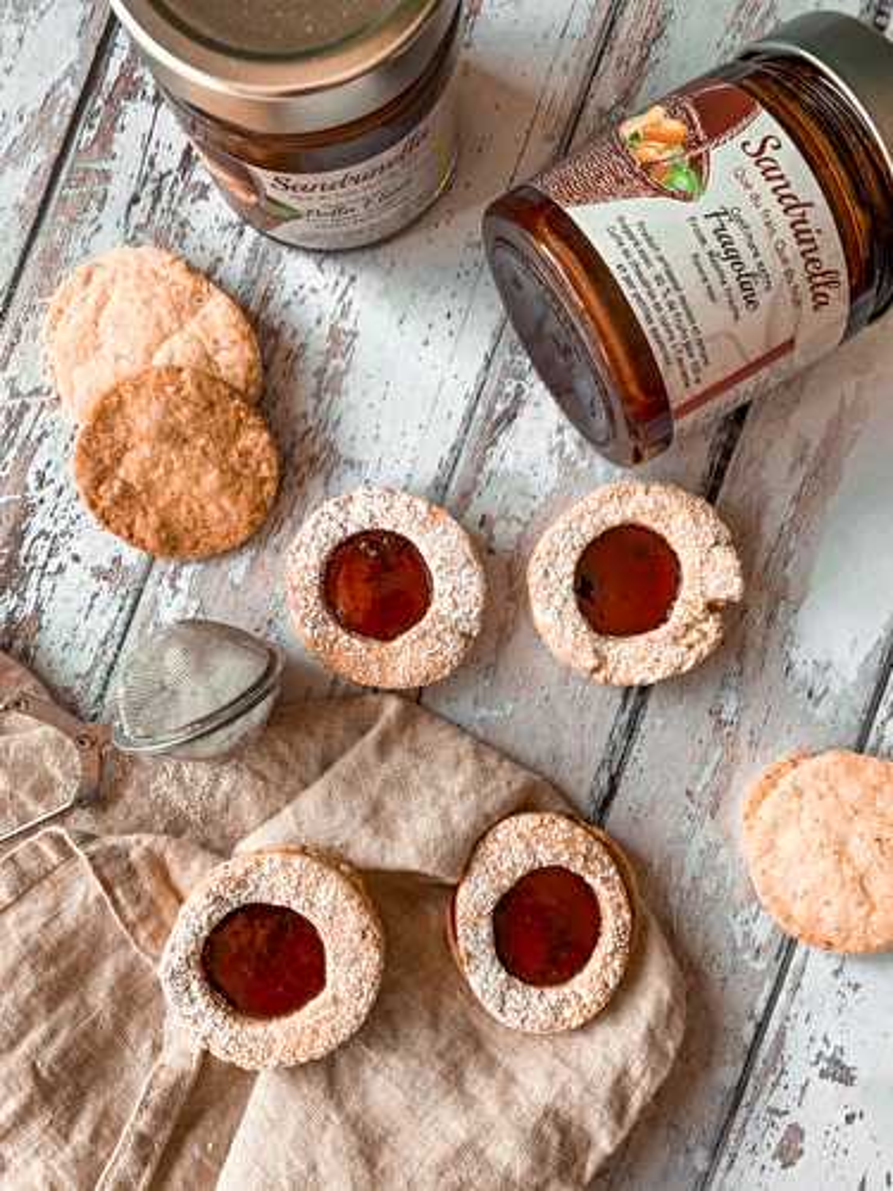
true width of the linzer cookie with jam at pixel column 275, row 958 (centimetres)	6.2
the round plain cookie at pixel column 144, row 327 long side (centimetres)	5.8
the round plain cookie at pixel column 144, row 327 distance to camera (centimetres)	61.8
